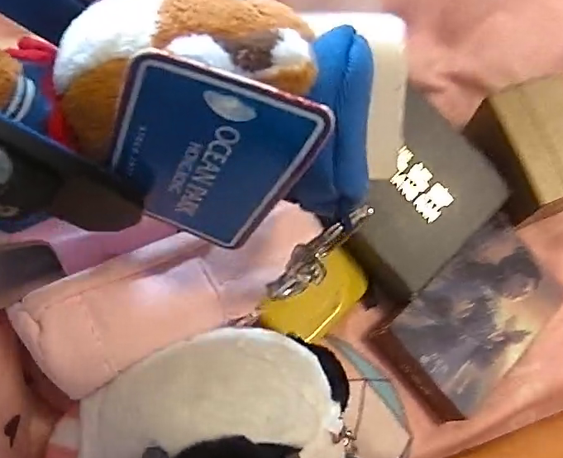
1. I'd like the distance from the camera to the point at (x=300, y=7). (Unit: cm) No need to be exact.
26 cm
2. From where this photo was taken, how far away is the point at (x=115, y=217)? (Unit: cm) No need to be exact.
14 cm
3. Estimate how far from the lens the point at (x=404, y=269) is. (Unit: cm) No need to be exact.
27 cm
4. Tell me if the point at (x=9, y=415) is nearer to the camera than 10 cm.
no
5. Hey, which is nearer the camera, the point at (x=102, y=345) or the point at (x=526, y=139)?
the point at (x=102, y=345)
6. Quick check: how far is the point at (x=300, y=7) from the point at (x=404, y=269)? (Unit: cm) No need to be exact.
12 cm
